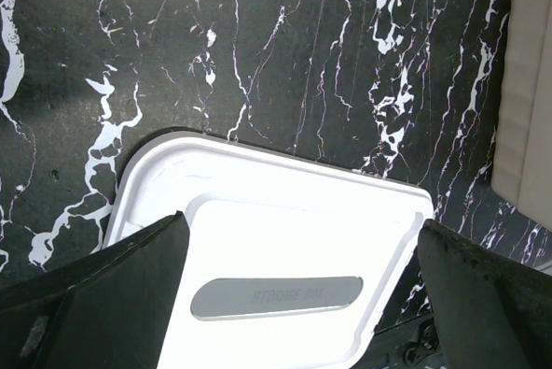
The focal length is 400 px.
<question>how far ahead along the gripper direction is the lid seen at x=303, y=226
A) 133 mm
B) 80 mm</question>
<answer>B</answer>
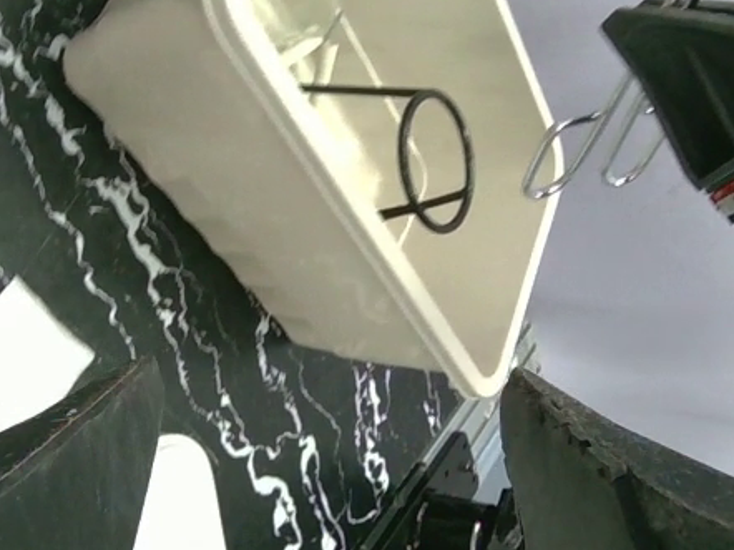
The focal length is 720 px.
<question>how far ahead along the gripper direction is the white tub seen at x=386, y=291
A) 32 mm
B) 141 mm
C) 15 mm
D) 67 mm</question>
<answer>B</answer>
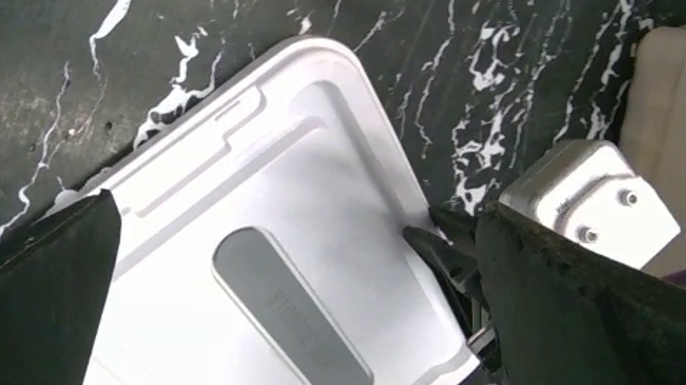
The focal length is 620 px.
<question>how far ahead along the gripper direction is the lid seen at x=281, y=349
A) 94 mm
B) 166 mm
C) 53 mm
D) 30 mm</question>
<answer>C</answer>
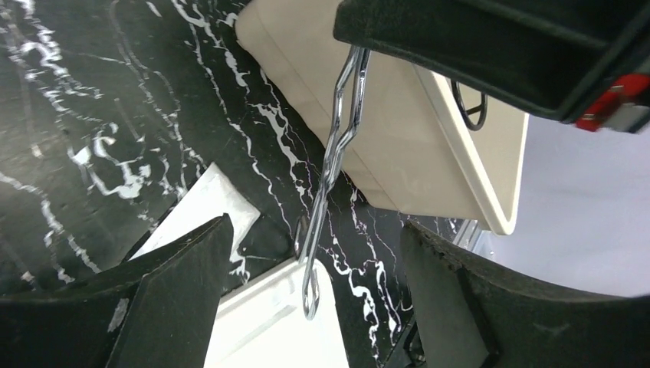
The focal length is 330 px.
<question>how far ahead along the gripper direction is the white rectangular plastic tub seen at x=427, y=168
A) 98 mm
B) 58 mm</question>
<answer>A</answer>
